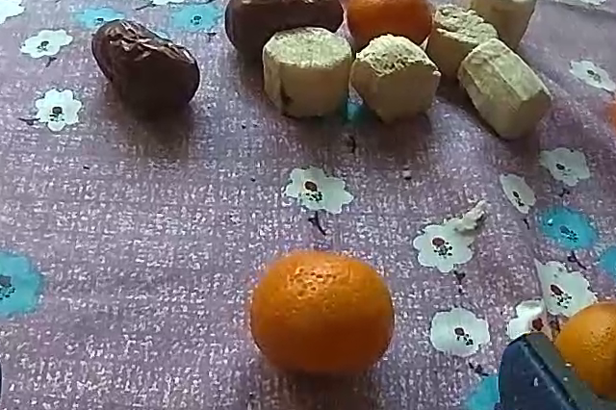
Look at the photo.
> To grasp the small orange located at (x=320, y=312), what opening width is needed in centimetres? Just the number.
3.5
> Let me know the depth of the small orange located at (x=320, y=312). I need it in centimetres. Just the number.
13.1
